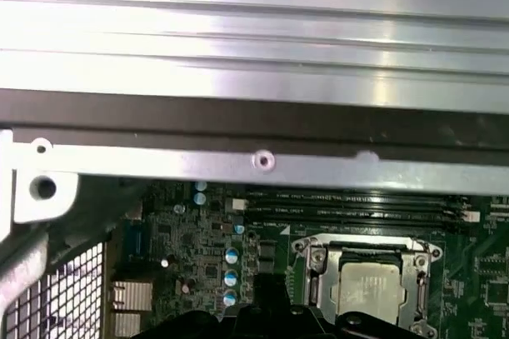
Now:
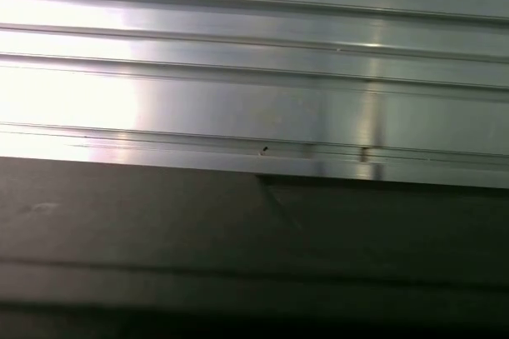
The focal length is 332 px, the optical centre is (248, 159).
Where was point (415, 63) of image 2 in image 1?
[489, 59]
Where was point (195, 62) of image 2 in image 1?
[321, 60]
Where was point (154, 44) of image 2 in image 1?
[290, 47]
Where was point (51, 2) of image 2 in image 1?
[212, 15]
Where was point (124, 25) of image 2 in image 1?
[268, 32]
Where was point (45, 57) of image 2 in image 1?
[205, 58]
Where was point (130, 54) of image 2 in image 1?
[271, 54]
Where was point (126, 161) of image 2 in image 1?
hidden
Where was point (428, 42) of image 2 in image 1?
[501, 42]
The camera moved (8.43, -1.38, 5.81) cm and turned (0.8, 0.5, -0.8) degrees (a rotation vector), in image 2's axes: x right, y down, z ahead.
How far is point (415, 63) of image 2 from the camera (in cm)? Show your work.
In image 1: (489, 59)
Lens distortion: small
Corrected for the turn = (489, 59) rotated by (-0.8, -0.5, 0.8) degrees = (485, 68)
Shift in x = 485 − 415 = 70 px
Pixels from centre = 485 − 248 = 237 px
Depth = (focal length × move right − pixels from centre × move ahead) ÷ shift = (332 × 8.43 − 237 × 5.81) ÷ 70 = (2798.76 − 1376.97) ÷ 70 = 1421.79 ÷ 70 = 20.3 cm
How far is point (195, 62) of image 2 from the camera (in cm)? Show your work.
In image 1: (321, 60)
Lens distortion: small
Corrected for the turn = (321, 60) rotated by (-0.8, -0.5, 0.8) degrees = (319, 66)
Shift in x = 319 − 195 = 124 px
Pixels from centre = 319 − 248 = 71 px
Depth = (focal length × move right − pixels from centre × move ahead) ÷ shift = (332 × 8.43 − 71 × 5.81) ÷ 124 = (2798.76 − 412.51) ÷ 124 = 2386.25 ÷ 124 = 19.2 cm
